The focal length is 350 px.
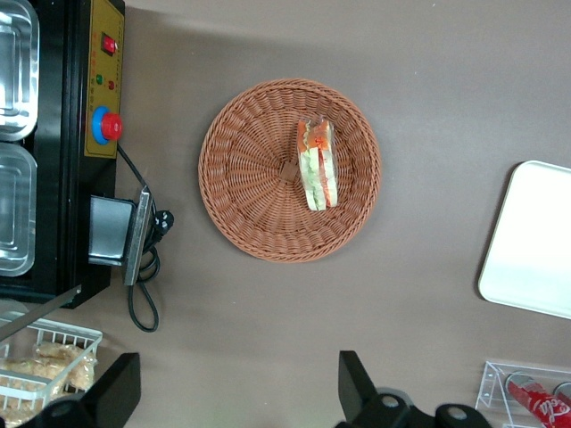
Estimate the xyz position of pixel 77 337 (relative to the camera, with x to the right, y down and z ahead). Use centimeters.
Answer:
(-38.3, 21.6, 62.4)

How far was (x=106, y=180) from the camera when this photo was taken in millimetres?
561

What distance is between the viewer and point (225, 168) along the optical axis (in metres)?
0.580

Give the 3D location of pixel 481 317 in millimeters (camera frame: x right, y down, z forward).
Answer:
(361, 186, 642)

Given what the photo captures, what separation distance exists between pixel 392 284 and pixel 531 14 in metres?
0.512

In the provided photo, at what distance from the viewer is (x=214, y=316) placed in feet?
2.076

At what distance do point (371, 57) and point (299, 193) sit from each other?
258 millimetres

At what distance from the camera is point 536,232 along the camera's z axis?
24.41 inches

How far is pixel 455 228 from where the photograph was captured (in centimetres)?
62.0

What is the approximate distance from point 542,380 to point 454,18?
68.2 centimetres

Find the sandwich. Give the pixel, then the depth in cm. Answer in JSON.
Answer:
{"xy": [318, 165], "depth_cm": 49.2}

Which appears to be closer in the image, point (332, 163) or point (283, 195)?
point (332, 163)

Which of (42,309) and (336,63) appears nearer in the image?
(42,309)

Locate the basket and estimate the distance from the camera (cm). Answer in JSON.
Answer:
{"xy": [251, 178], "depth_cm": 58.7}

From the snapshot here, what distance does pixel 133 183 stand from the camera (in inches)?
23.50

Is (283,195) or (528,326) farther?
(528,326)

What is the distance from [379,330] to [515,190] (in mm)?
349

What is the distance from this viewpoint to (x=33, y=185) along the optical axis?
46.0cm

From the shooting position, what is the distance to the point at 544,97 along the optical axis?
59.3 centimetres
